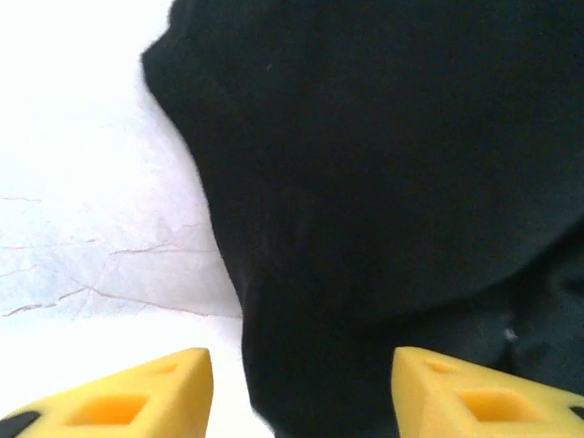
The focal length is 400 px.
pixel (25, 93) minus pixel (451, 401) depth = 0.083 meters
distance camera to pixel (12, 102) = 0.147 meters
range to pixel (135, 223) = 0.151 meters
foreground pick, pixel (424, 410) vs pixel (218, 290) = pixel (424, 410)
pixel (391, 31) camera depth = 0.131 meters
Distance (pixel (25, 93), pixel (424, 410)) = 0.167 meters
